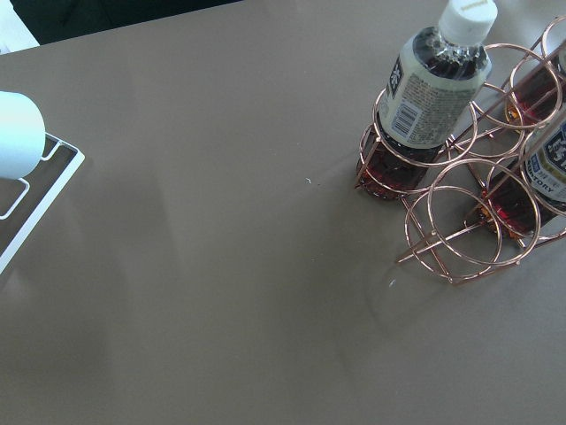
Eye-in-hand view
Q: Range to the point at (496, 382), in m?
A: 0.379
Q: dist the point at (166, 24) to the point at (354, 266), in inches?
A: 14.6
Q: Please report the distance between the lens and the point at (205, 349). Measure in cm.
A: 38.3
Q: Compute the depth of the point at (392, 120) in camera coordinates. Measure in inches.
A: 12.7
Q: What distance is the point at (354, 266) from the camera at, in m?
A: 0.412
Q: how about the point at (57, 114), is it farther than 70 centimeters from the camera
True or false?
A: False.
